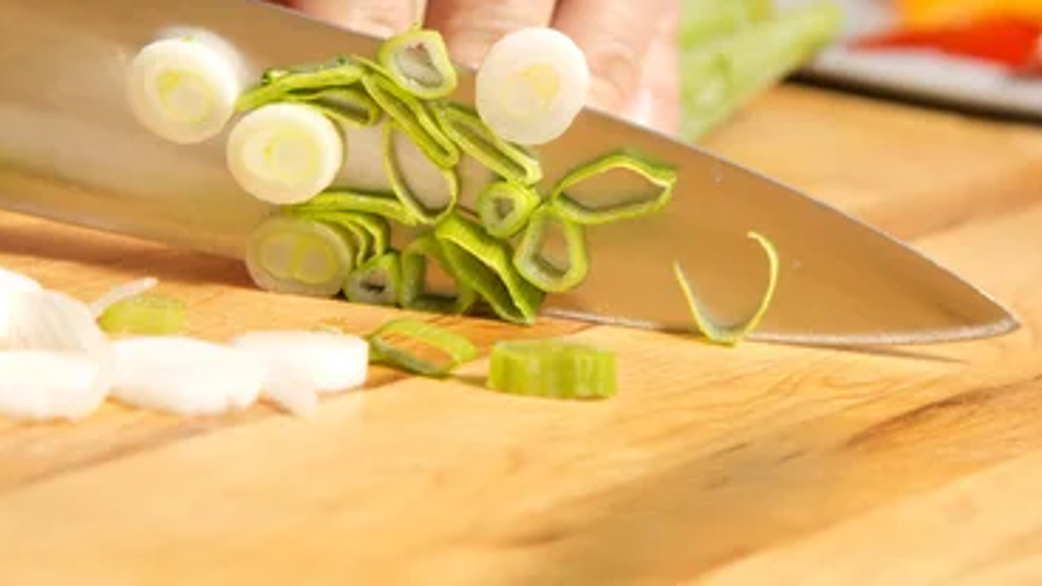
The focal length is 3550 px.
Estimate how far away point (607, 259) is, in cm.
44.0
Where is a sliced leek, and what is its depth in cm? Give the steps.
Pixel: (553, 369)
Edges: (491, 366), (615, 377)
Apparent span = sqrt((615 - 491)^2 + (377 - 366)^2) = 124 px
True span: about 1.5 cm
Depth = focal length * true span / apparent span = 3550 * 1.5 / 124 = 42.9 cm
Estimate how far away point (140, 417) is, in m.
0.399
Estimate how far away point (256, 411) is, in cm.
40.3
